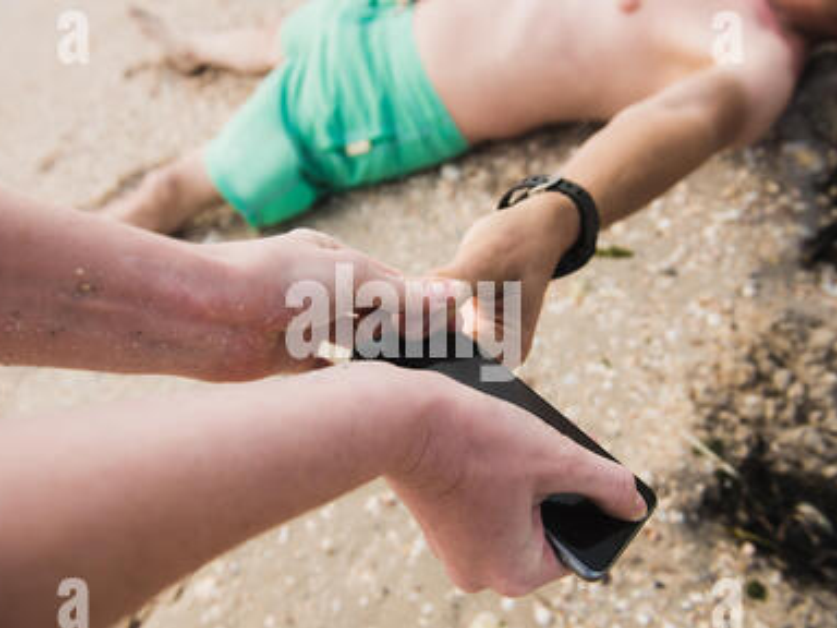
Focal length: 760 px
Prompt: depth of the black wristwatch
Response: From where the picture was taken, the black wristwatch is about 44.1 centimetres away.

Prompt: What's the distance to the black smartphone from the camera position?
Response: Relative to the camera, the black smartphone sits at a depth of 33.4 centimetres.

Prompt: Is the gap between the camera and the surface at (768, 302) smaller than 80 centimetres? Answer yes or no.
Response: yes

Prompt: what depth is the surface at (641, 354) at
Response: The distance between the lens and the surface at (641, 354) is 49.7 centimetres.

